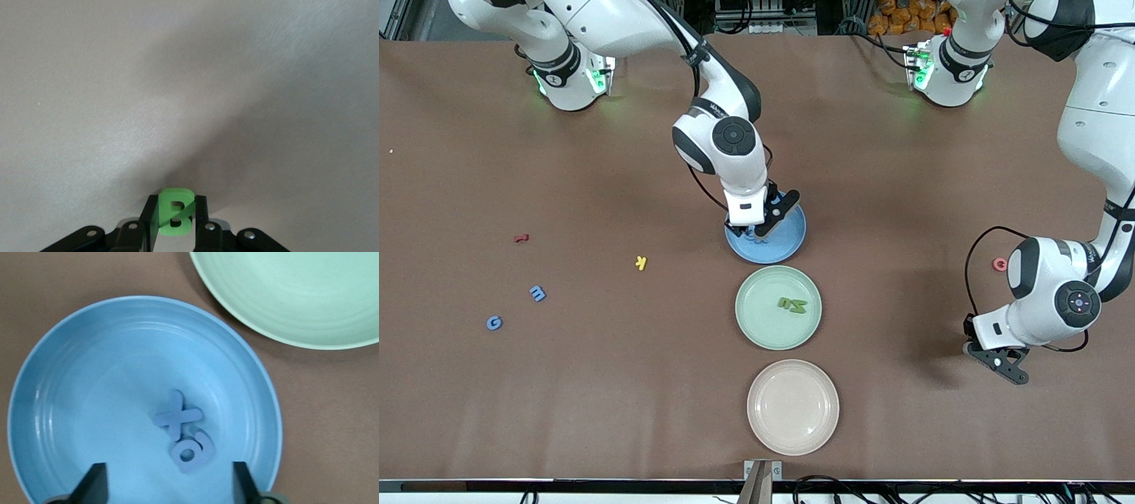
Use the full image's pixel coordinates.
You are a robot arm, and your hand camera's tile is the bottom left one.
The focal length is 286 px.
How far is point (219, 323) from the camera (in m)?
0.196
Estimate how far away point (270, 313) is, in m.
0.210
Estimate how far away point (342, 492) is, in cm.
22.9
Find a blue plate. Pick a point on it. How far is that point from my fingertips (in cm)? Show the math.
Where the fingertips would meet: pixel (169, 471), depth ~ 16.4 cm
Blue plate: pixel (62, 381), depth ~ 22.7 cm
Ahead = object depth - fingertip depth = 22.7 - 16.4 = 6.3 cm
Right of the fingertips ~ -9.0 cm
Down from the fingertips ~ -4.9 cm
Total distance = sqrt(ahead**2 + right**2 + down**2) = sqrt(6.3**2 + (-9.0)**2 + (-4.9)**2) = 12.0 cm
